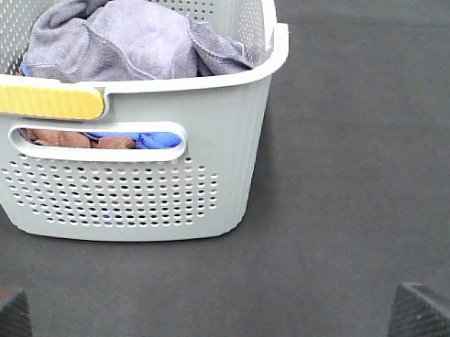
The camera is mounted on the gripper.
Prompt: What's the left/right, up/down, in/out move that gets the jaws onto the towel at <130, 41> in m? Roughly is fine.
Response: Left by 0.08 m; up by 0.06 m; forward by 0.43 m.

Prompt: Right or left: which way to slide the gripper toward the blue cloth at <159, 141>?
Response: Left.

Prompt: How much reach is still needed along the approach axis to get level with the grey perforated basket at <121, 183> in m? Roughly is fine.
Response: 0.23 m.

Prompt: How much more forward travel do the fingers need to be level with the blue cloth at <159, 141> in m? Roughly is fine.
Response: 0.32 m.

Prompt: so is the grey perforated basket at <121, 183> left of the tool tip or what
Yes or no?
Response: Yes.

